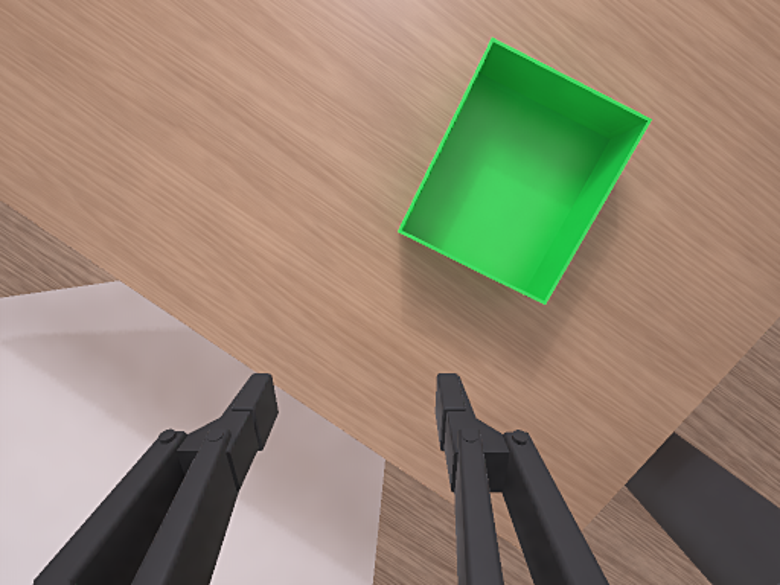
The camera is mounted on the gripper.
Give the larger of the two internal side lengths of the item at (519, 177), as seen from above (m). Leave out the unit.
0.112

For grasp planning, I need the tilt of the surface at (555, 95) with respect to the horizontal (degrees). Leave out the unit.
90

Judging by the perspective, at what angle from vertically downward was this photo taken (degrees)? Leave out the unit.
9

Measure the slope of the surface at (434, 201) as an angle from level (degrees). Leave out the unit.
0

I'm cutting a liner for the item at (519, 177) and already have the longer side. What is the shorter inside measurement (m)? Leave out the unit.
0.095

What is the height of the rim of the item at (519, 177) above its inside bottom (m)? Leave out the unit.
0.037

